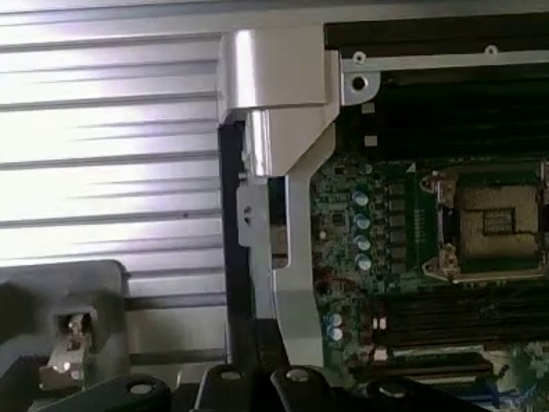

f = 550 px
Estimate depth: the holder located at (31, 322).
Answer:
362mm, roughly.
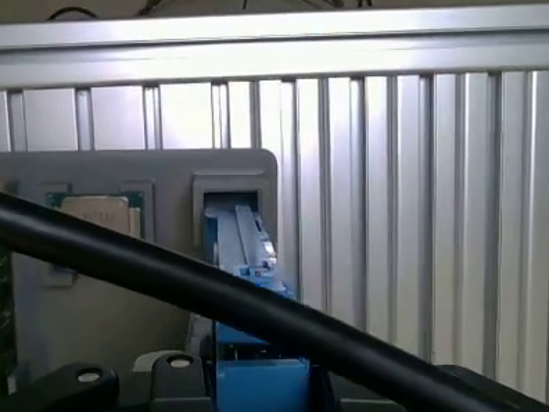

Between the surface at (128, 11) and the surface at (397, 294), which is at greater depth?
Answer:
the surface at (128, 11)
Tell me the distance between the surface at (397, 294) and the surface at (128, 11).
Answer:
About 932mm apart.
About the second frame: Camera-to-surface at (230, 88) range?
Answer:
Looks like 312mm.
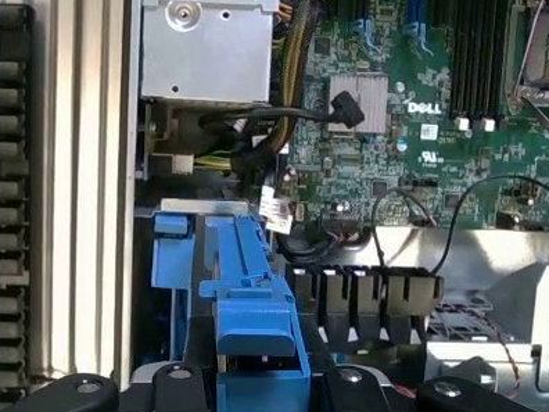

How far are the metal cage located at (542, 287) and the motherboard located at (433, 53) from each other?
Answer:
Just about 185mm.
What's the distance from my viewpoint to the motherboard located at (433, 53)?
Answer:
Approximately 430mm.
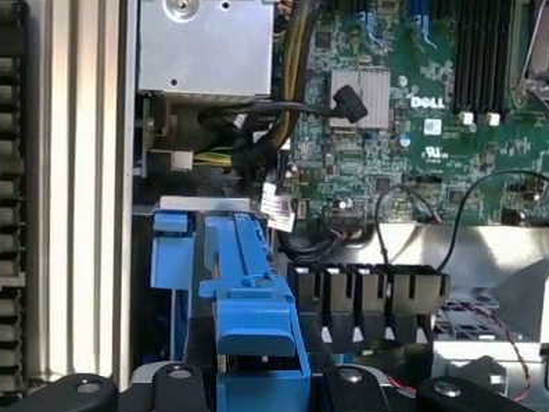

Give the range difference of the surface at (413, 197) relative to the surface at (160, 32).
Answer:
It's 190mm farther away.
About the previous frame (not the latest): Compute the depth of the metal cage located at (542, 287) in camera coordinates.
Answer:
I'd estimate 379mm.
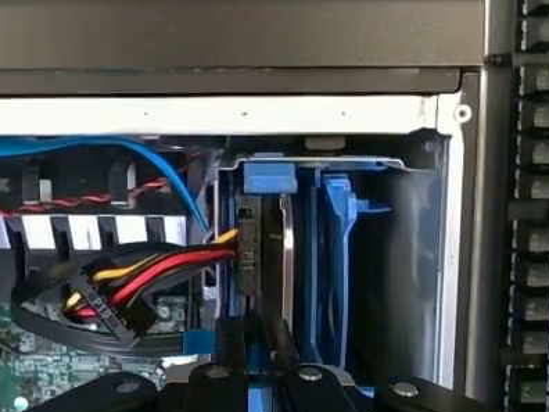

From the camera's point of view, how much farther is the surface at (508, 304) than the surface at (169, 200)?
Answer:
Something like 104mm.
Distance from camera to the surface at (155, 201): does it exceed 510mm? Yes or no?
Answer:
No
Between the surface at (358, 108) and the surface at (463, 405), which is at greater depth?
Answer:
The surface at (358, 108), by depth.
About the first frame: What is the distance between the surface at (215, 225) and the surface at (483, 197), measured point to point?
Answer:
Looks like 178mm.
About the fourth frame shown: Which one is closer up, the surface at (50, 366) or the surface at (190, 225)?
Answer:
That would be the surface at (190, 225).
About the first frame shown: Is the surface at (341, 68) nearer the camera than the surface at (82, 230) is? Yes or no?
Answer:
Yes
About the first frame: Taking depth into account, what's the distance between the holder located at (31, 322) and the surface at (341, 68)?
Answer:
Approximately 280mm.
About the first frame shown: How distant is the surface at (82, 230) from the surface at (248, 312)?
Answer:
Best guess: 127mm.
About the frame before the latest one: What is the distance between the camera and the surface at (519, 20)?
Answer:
Depth: 427mm.
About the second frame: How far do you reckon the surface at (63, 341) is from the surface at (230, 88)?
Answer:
About 180mm apart.
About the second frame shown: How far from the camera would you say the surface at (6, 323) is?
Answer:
About 299mm.
